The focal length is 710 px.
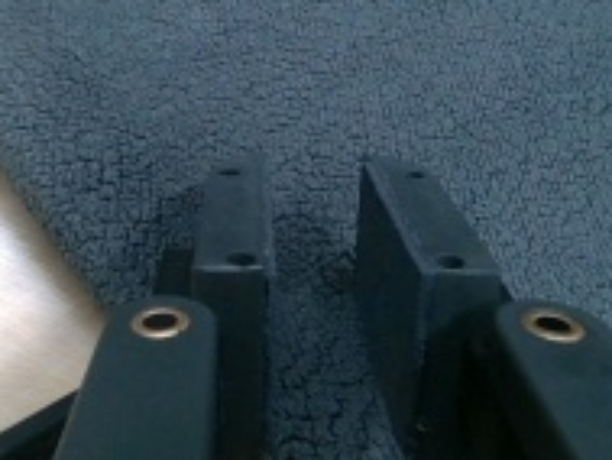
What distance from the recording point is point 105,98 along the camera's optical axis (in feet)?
0.328

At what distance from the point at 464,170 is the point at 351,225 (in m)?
0.027

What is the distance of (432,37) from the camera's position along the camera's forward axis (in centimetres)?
13.5

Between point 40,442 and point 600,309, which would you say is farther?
point 600,309

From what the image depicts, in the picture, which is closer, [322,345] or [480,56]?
[322,345]

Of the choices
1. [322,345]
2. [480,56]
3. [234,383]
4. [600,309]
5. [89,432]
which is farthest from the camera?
[480,56]

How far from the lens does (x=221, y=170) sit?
0.091m

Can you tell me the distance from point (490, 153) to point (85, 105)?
0.226ft

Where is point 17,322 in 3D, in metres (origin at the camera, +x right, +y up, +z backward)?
(-0.043, -0.014, -0.102)

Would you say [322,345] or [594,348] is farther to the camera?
[322,345]

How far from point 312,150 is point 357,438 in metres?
0.043

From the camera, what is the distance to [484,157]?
0.406 ft

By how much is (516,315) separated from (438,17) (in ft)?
0.277

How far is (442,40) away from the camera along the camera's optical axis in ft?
0.444

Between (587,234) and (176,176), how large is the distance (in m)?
0.070

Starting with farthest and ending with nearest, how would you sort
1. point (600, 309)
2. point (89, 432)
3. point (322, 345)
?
point (600, 309) > point (322, 345) > point (89, 432)

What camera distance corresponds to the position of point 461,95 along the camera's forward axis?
12.9 cm

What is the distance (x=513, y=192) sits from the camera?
0.122m

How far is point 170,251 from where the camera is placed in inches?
3.30

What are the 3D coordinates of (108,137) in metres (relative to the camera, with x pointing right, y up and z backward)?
(-0.028, 0.013, -0.097)

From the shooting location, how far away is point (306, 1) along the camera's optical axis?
5.04 inches

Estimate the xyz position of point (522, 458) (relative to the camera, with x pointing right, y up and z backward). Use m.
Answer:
(0.019, -0.020, -0.064)

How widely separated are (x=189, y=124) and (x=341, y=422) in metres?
0.047
